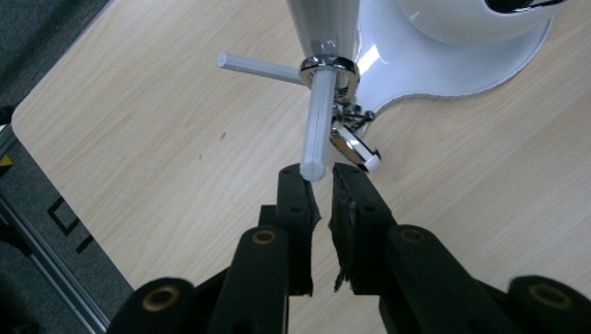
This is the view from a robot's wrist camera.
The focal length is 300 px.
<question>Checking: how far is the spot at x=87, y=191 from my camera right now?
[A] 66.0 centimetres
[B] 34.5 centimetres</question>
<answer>[B]</answer>
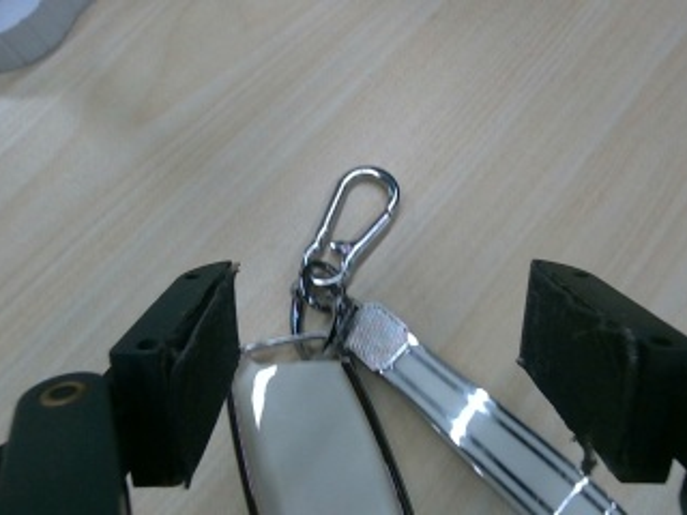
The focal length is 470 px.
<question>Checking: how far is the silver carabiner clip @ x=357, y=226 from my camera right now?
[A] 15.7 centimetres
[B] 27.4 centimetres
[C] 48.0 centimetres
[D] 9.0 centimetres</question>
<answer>[A]</answer>
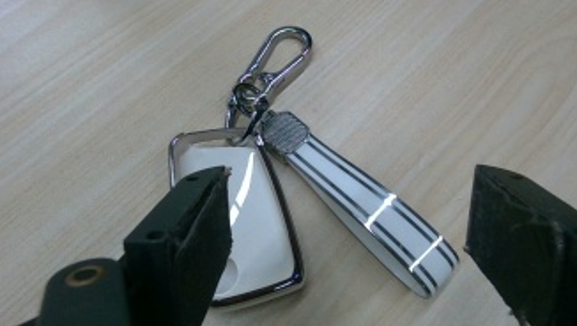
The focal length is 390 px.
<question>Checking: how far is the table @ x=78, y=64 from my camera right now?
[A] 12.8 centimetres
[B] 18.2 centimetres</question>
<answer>[B]</answer>
